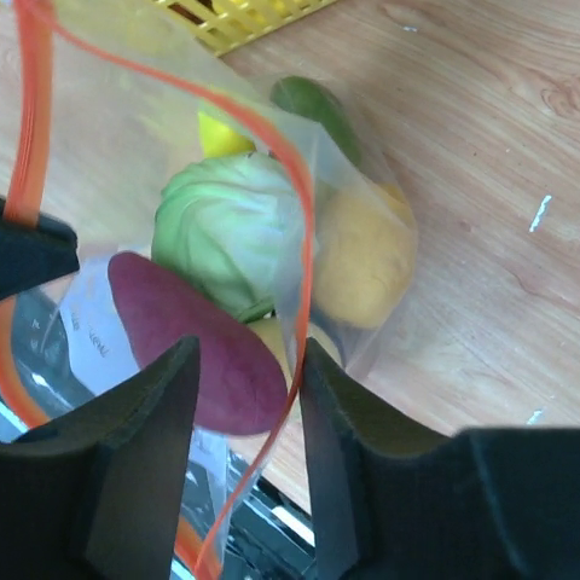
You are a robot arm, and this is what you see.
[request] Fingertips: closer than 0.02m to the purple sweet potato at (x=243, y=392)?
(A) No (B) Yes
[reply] A
